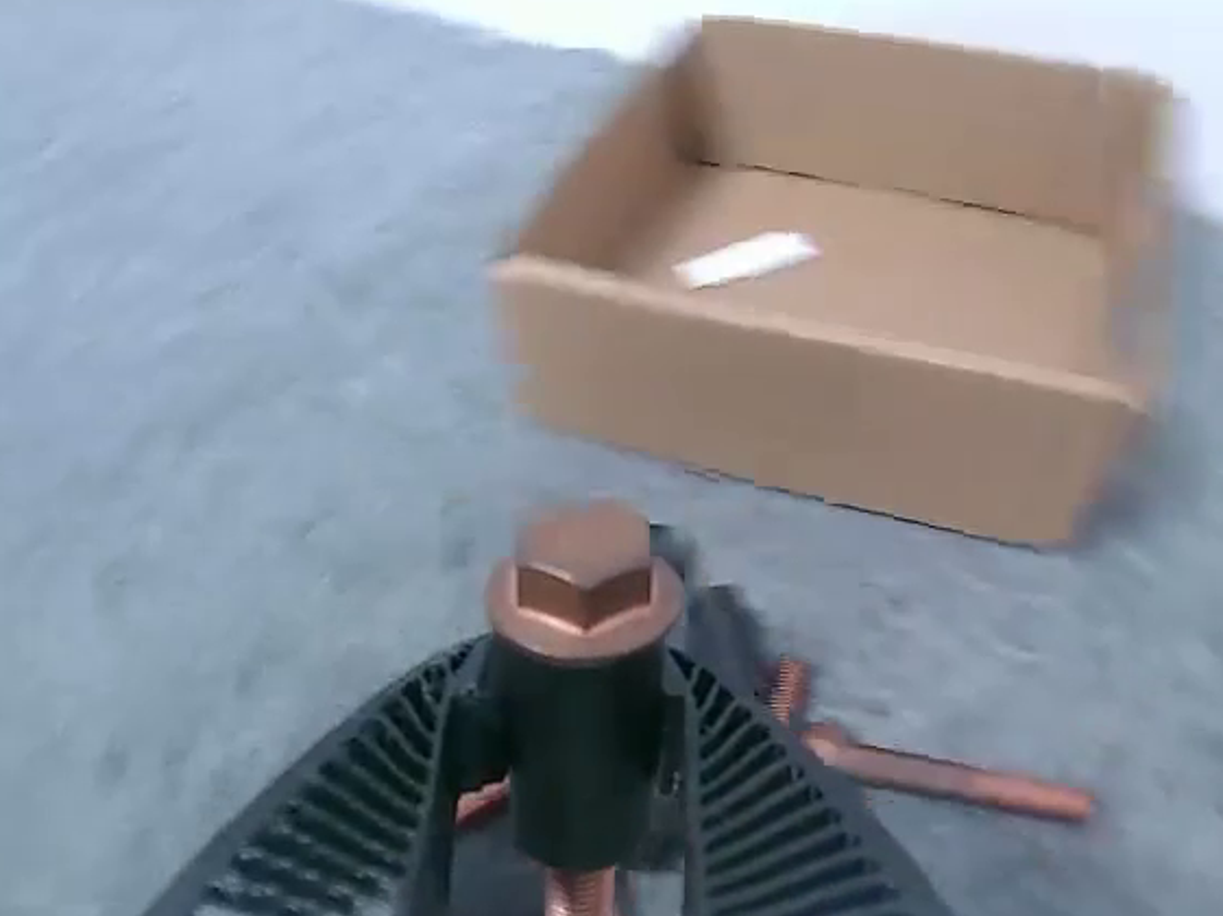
What depth does the camera see the cardboard box located at (955, 367) at in m?
Answer: 0.262m, roughly.
With the gripper opened to 0.1m, will the cardboard box located at (955, 367) fit between the fingers?
Answer: No.
